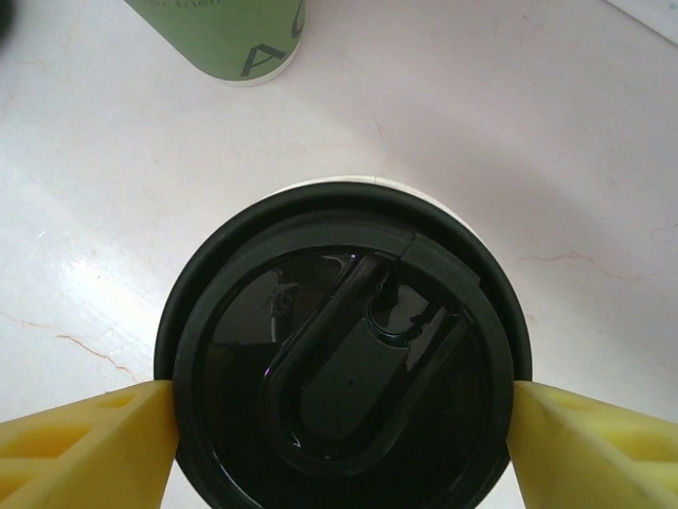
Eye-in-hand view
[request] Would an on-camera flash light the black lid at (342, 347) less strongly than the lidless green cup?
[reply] no
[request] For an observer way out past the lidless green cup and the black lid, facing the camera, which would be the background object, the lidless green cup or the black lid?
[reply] the black lid
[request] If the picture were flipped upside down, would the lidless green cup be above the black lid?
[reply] no
